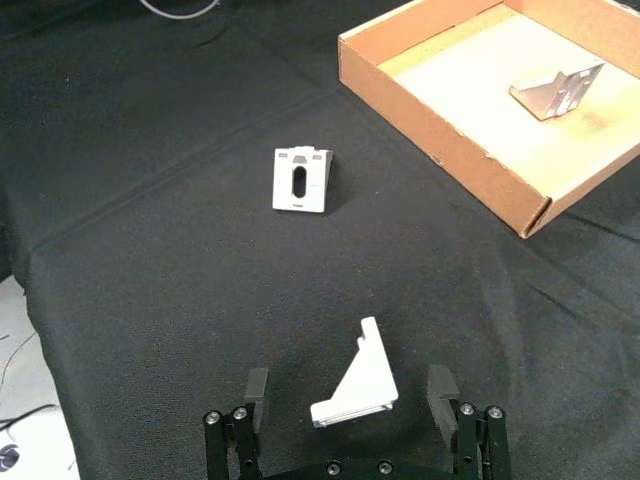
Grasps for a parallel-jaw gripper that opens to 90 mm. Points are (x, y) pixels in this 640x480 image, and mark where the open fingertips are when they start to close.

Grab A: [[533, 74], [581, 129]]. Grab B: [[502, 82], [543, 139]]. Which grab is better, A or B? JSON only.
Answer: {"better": "A", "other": "slips"}

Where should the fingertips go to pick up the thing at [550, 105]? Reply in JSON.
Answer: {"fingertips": [[512, 96], [599, 98]]}

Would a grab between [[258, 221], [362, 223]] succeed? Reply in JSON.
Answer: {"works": false, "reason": "misses"}

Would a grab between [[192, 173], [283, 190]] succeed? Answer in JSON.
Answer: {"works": false, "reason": "finger_hits_object"}

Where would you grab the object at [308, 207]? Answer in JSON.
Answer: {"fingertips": [[261, 183], [342, 189]]}

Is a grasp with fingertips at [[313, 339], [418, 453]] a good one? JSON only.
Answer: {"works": true}

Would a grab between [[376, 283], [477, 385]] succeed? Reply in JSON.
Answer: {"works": false, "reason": "misses"}

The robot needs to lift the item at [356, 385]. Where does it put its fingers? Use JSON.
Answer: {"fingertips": [[315, 376], [412, 385]]}

